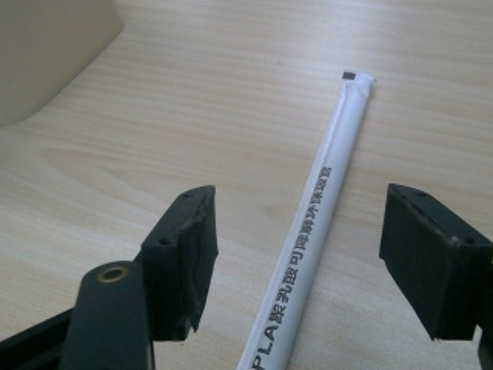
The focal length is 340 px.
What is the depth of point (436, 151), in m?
0.191
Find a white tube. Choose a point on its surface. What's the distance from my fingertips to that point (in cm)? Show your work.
Where the fingertips would meet: pixel (295, 204), depth ≈ 11.2 cm
White tube: pixel (270, 341), depth ≈ 12.8 cm
Ahead = object depth − fingertip depth = 12.8 − 11.2 = 1.6 cm
Right of the fingertips ≈ -0.8 cm
Down from the fingertips ≈ 5.4 cm
Distance = √(ahead² + right² + down²) = √(1.6² + (-0.8)² + 5.4²) = 5.7 cm
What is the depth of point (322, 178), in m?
0.171
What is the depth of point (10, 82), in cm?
20.5
